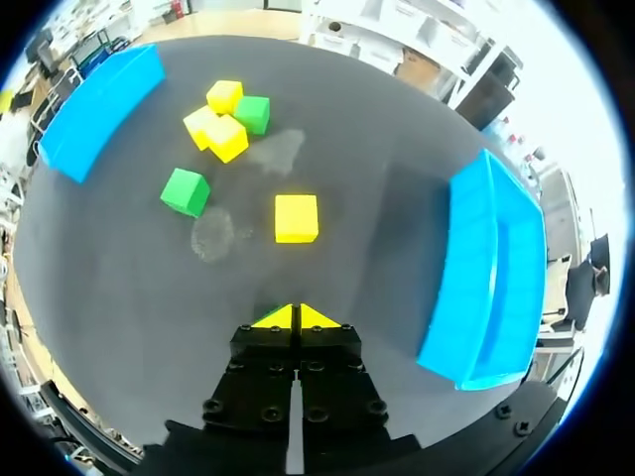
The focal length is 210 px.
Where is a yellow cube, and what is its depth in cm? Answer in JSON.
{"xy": [296, 210], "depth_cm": 14.9}
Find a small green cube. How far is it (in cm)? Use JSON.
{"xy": [250, 113], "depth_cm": 17.1}
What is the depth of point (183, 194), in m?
0.145
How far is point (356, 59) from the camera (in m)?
0.260
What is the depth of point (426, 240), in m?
0.185
